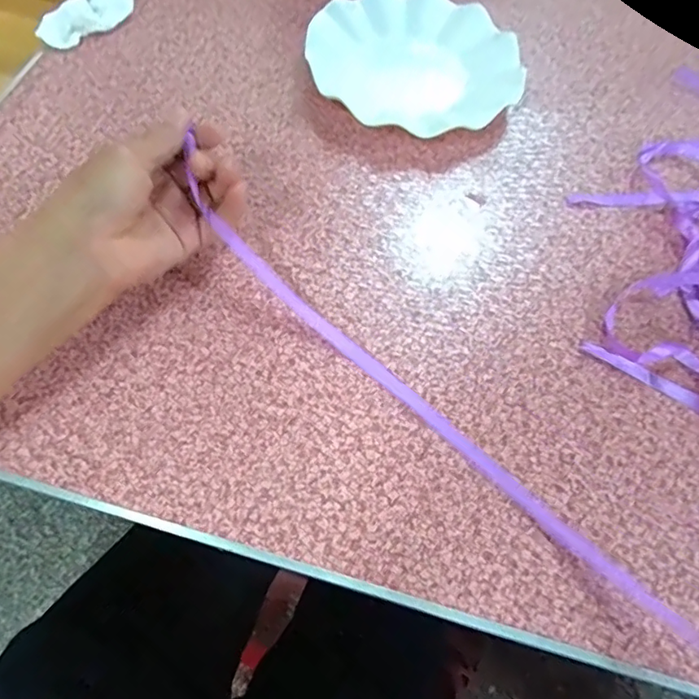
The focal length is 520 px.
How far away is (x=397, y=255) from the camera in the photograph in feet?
1.267

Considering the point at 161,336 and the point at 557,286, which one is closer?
the point at 161,336

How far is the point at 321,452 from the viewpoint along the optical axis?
314mm

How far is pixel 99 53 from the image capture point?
445 mm

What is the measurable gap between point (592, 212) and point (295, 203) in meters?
0.235

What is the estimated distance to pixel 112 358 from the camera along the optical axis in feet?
1.074

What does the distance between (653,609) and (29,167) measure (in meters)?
0.509

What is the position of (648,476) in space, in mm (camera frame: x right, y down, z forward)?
(183, 78, 328)

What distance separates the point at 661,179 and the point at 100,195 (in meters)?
0.426

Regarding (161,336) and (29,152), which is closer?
(161,336)

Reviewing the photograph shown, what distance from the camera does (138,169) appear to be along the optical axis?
299mm

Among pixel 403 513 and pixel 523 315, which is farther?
pixel 523 315

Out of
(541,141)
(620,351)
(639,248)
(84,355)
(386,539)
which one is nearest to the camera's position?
(386,539)

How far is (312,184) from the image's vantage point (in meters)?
0.406

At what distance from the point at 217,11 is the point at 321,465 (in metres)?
0.442

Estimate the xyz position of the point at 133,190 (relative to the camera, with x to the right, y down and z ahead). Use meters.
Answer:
(-0.125, -0.092, 0.297)

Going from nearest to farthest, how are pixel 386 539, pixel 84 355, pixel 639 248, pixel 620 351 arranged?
pixel 386 539 < pixel 84 355 < pixel 620 351 < pixel 639 248

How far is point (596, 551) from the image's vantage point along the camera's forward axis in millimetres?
304

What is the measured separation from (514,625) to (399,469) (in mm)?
100

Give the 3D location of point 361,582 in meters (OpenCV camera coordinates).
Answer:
(0.006, 0.125, 0.282)

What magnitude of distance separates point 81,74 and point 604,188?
44.6cm

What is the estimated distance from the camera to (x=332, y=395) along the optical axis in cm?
33.2

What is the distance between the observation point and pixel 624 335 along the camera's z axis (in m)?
0.371
